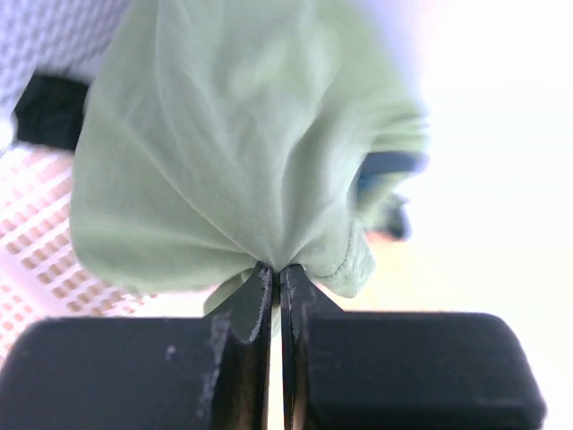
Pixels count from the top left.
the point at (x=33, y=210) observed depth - 27.2 centimetres
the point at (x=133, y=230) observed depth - 17.5 centimetres
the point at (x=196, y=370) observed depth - 3.1 centimetres
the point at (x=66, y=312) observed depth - 27.8 centimetres
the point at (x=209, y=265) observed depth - 16.1 centimetres
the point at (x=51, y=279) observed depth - 27.5 centimetres
